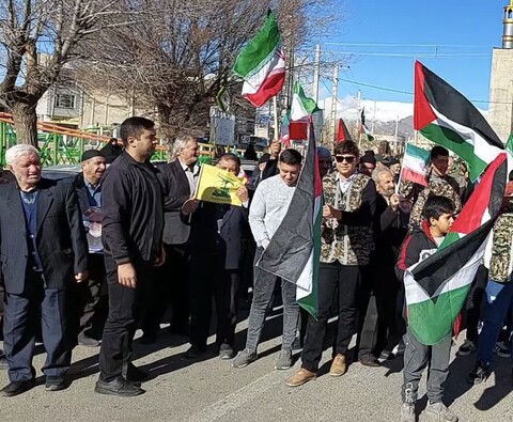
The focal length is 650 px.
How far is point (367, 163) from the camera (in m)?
7.29
